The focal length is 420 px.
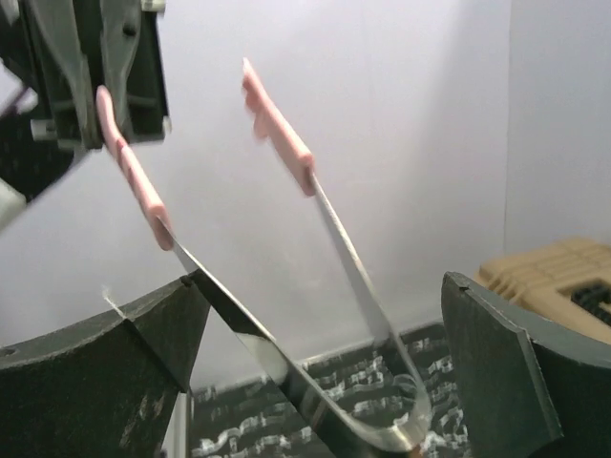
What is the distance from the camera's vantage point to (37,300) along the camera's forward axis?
2.373 ft

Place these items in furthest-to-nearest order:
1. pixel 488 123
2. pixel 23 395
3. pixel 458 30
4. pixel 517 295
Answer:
pixel 488 123 → pixel 458 30 → pixel 517 295 → pixel 23 395

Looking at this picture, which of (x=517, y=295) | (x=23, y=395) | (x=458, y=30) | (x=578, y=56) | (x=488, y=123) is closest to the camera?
(x=23, y=395)

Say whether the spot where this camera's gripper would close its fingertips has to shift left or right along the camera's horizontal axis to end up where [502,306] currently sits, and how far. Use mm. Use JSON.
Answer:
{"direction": "right", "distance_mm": 44}

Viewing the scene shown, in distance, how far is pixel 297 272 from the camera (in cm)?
81.4

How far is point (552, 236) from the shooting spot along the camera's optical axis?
0.770 meters

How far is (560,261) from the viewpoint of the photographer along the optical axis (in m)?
0.612

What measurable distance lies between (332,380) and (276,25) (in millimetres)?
621

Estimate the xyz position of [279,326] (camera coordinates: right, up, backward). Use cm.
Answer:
(-5.1, -19.9, -84.7)

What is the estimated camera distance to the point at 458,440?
0.602 m

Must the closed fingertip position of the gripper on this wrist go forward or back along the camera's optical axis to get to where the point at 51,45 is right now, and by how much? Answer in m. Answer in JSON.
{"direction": "forward", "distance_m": 0.083}

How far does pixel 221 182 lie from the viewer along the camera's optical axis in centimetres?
72.3

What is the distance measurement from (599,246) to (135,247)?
2.537 ft

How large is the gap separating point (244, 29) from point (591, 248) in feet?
2.150

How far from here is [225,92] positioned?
67.6 centimetres

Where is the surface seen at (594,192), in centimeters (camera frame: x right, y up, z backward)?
(48.9, 6.3, -65.4)

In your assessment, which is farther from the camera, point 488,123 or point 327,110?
point 488,123

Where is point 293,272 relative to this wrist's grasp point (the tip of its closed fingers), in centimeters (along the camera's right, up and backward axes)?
(-2.8, -6.6, -66.3)

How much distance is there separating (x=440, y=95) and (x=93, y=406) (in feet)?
2.594

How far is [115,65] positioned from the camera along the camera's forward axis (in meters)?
0.227

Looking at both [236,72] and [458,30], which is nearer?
[236,72]

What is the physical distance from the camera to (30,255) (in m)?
0.697

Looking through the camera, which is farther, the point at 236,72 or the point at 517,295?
the point at 236,72

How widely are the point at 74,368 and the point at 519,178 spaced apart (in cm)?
90.0

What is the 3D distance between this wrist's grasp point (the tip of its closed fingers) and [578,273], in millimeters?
586

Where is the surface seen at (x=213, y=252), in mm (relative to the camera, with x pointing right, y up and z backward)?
(-163, -42, -763)

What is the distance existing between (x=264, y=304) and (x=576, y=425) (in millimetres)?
779
